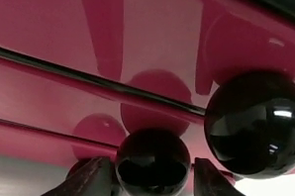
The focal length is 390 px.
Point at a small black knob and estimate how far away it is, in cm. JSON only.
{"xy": [153, 164], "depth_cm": 14.5}
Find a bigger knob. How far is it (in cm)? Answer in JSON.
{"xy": [260, 124], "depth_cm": 10.2}
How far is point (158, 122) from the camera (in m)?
0.145
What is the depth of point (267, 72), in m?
0.107
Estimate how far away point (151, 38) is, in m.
0.096
